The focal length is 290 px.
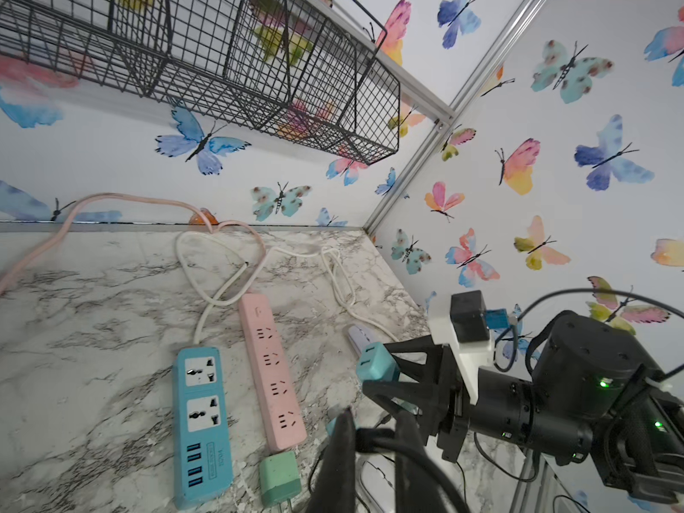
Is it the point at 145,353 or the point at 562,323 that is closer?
the point at 562,323

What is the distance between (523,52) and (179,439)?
952mm

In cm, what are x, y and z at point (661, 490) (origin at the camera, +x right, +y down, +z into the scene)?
(23.8, 16.4, 18.9)

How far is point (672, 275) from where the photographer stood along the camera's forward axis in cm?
50.2

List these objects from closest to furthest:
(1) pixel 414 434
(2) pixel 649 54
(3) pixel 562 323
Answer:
(1) pixel 414 434 < (3) pixel 562 323 < (2) pixel 649 54

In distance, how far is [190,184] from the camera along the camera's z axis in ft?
1.74

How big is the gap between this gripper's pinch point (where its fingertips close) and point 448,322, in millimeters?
140

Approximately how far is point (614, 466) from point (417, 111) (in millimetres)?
717

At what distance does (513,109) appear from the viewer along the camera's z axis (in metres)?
0.68

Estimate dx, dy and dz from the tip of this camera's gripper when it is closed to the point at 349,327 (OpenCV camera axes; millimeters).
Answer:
(10, 91, 524)

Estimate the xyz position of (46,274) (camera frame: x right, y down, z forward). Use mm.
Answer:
(-367, 21, 395)

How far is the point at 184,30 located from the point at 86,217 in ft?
0.98

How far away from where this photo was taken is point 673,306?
50.3 cm

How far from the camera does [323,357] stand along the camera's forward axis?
53.2 centimetres

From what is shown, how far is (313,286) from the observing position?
2.099ft

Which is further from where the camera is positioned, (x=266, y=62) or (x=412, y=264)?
(x=412, y=264)

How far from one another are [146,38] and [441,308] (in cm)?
42.2

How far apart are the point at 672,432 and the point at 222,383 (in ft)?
1.54

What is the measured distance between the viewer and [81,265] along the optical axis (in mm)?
422

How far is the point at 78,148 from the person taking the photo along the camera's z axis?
0.41 metres

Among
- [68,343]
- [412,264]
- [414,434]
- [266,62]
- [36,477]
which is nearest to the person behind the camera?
[414,434]

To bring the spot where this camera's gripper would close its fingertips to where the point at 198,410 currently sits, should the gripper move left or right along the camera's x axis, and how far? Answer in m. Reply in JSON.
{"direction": "left", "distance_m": 0.175}

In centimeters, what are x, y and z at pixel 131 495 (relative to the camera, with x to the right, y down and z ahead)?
(-20.8, 22.3, 30.2)

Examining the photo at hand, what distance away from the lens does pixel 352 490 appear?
6.6cm

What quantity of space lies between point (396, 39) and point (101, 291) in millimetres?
603

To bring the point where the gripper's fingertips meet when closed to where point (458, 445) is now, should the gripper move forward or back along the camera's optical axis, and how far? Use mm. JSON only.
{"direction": "forward", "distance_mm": 138}

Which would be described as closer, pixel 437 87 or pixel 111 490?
pixel 111 490
